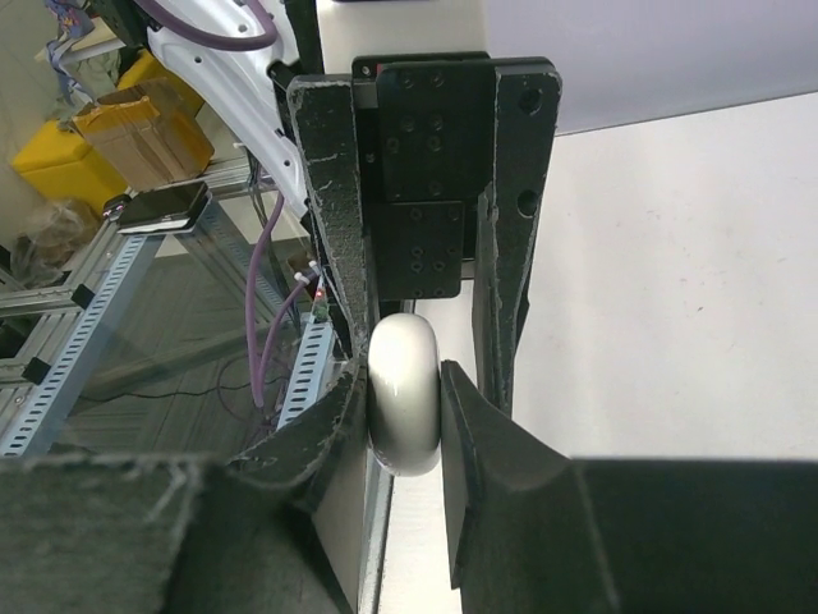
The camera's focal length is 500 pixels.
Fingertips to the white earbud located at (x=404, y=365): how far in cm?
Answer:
1.6
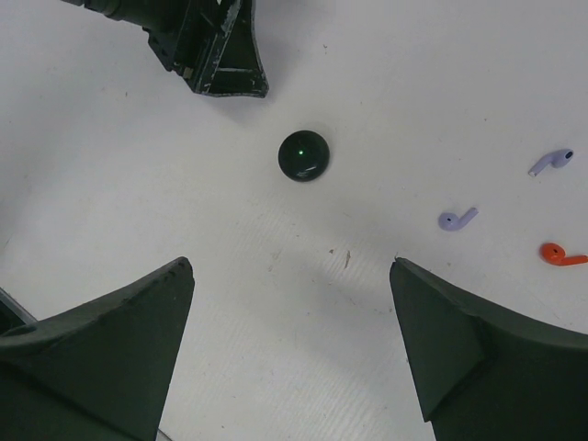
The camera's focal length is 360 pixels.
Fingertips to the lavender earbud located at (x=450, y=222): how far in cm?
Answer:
20.1
